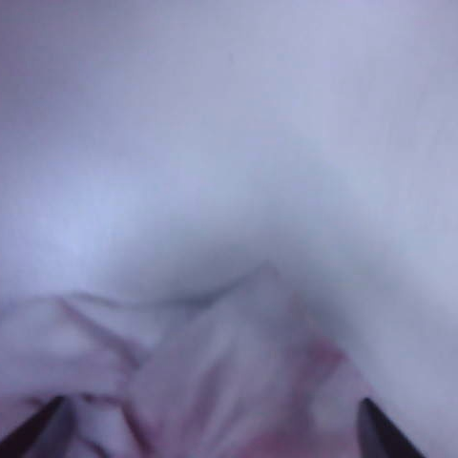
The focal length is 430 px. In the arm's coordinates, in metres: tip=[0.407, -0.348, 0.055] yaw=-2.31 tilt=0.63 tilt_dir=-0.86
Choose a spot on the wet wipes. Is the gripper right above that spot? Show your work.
Wet wipes: at (198, 377)
Where the gripper would land: (212, 382)
Gap right in the picture: about -0.004 m
Gap up in the picture: about 0.002 m
Picture right, in the arm's axes = (cos(yaw), sin(yaw)) = (cos(-2.31), sin(-2.31)) = (-0.674, -0.739)
Picture up, in the arm's axes = (-sin(yaw), cos(yaw)) = (0.739, -0.674)
Move = gap right * picture right + gap up * picture up = -0.004 * (-0.674, -0.739) + 0.002 * (0.739, -0.674) = (0.004, 0.002) m
Goal = tip + move = (0.407, -0.348) + (0.004, 0.002) = (0.411, -0.346) m
Length of the move = sqrt(0.004^2 + 0.002^2) = 0.004 m
Lined up (within 0.02 m)? 0.004 < 0.02, so yes
